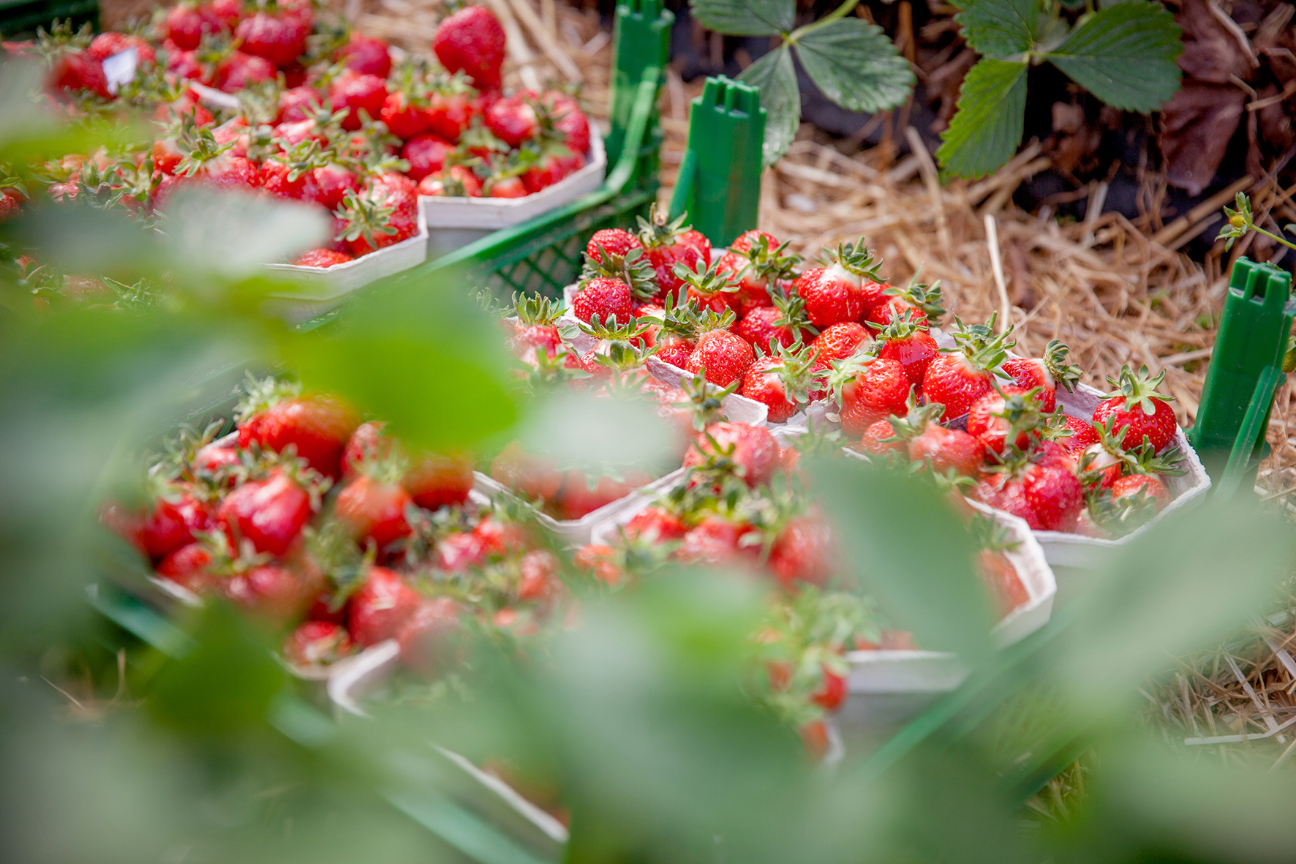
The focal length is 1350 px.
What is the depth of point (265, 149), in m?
0.73
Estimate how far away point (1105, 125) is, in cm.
87.9
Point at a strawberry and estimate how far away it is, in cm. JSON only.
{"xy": [295, 424], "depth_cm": 53.9}
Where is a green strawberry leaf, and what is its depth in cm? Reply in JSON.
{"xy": [856, 65], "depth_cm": 84.0}
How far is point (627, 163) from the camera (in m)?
0.82
